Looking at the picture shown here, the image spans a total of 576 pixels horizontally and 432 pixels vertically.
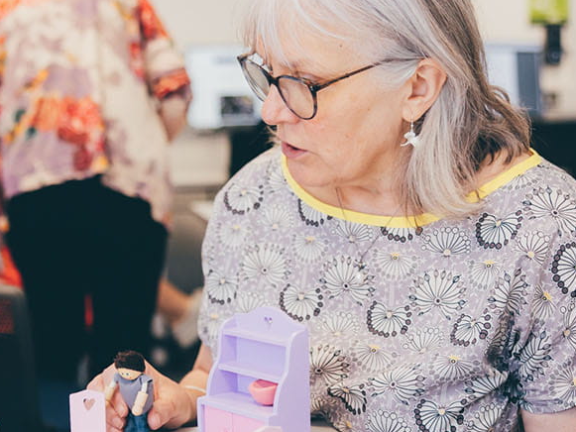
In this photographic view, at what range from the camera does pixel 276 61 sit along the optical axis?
1.39 m

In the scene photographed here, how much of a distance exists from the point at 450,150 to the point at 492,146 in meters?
0.09

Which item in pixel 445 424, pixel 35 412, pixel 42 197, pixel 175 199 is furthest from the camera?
pixel 175 199

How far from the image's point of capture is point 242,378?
128 cm

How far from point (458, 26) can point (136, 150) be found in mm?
1431

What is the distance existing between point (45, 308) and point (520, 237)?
64.7 inches

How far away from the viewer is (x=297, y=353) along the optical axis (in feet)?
3.93

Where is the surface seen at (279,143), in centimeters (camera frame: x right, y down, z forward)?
(-1, -10, 148)

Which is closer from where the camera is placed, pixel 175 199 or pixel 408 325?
pixel 408 325

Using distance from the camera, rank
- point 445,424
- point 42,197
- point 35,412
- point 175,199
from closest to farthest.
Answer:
point 445,424 < point 35,412 < point 42,197 < point 175,199

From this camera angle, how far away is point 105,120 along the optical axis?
8.67 ft

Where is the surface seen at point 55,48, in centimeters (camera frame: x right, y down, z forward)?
(-58, -42, 260)

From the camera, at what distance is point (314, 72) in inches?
53.8

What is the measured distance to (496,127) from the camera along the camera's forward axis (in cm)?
146

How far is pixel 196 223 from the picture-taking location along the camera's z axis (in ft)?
14.1

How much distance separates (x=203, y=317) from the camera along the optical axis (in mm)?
1573

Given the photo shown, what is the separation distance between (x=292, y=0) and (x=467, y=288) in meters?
0.43

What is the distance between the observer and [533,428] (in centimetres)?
132

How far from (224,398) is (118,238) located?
4.91 ft

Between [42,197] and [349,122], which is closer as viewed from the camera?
[349,122]

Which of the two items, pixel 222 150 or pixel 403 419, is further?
pixel 222 150

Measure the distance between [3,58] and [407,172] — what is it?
60.9 inches

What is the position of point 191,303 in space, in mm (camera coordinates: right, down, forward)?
(-356, 325, 3871)
